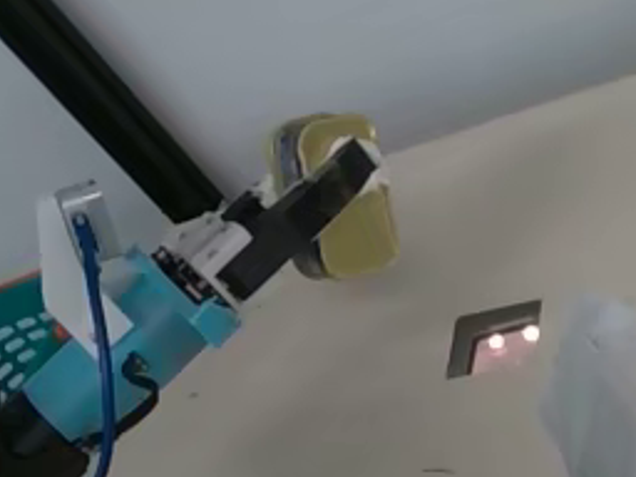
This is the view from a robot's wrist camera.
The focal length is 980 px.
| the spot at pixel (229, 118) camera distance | 92.4 centimeters |
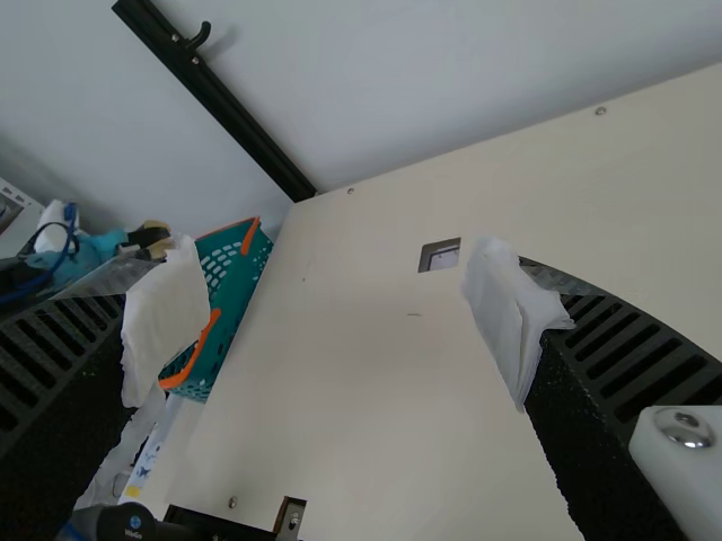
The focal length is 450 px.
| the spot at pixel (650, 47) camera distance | 59.7 centimeters |
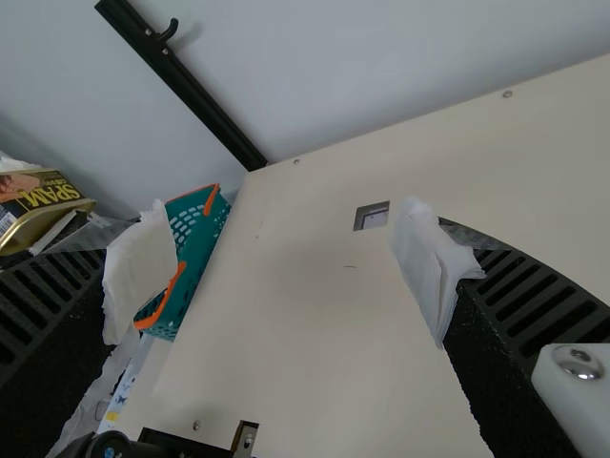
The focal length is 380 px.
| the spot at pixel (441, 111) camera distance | 68.1 centimeters |
